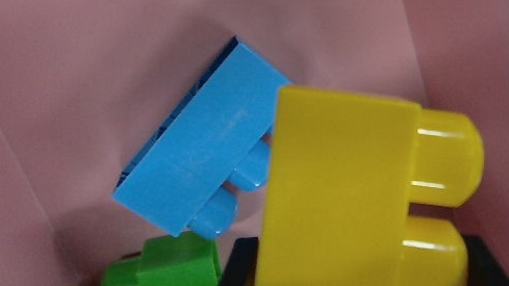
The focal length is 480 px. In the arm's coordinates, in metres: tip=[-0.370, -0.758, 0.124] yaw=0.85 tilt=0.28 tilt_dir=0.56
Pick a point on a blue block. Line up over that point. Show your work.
Blue block: at (208, 146)
Where the gripper would land: (362, 253)
Gap right in the image: about -0.046 m
Gap up in the image: about 0.014 m
Image right, in the arm's axes = (cos(yaw), sin(yaw)) = (cos(0.85), sin(0.85)) = (0.660, 0.751)
Image up, in the arm's axes = (-sin(yaw), cos(yaw)) = (-0.751, 0.660)
Move = gap right * image right + gap up * image up = -0.046 * (0.660, 0.751) + 0.014 * (-0.751, 0.660) = (-0.041, -0.025) m
Goal = tip + move = (-0.370, -0.758) + (-0.041, -0.025) = (-0.411, -0.783) m
Distance to move = sqrt((-0.041)^2 + (-0.025)^2) = 0.048 m
Already lined up (within 0.02 m)? 0.048 >= 0.02, so no
